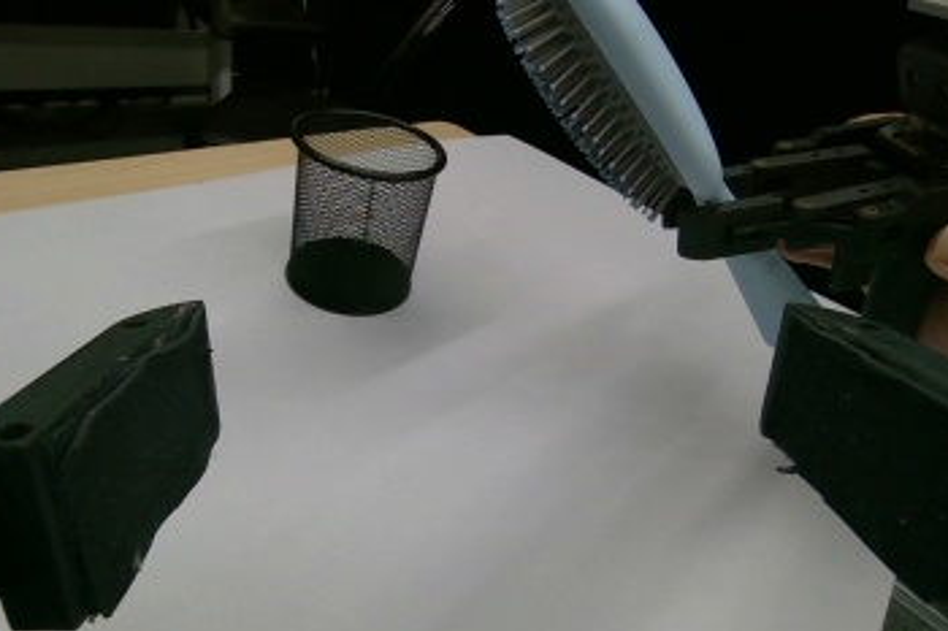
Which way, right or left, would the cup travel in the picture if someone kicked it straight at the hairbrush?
right

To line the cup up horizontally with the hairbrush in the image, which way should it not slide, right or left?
left

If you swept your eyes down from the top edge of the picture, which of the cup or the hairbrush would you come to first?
the hairbrush

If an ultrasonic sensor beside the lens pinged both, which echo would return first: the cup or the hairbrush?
the hairbrush

